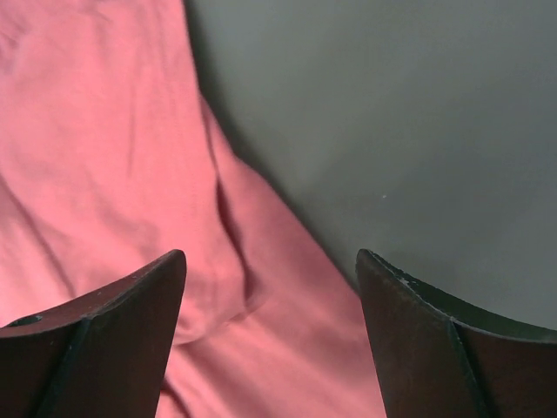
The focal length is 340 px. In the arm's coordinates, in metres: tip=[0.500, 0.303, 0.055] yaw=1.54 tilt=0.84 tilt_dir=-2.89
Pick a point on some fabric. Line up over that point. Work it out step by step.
Fabric: at (120, 171)
Spot straight below the gripper: (282, 249)
Gap right in the image ~ -0.096 m
Gap up in the image ~ 0.039 m
Image right, in the arm's axes = (cos(yaw), sin(yaw)) = (cos(1.54), sin(1.54)) = (0.031, 1.000)
Image up, in the arm's axes = (-sin(yaw), cos(yaw)) = (-1.000, 0.031)
Move = gap right * image right + gap up * image up = -0.096 * (0.031, 1.000) + 0.039 * (-1.000, 0.031) = (-0.042, -0.095) m
New position = tip + move = (0.500, 0.303) + (-0.042, -0.095) = (0.458, 0.208) m
Length of the move = sqrt((-0.042)**2 + (-0.095)**2) = 0.104 m
Already lined up (within 0.02 m)? 0.104 >= 0.02, so no
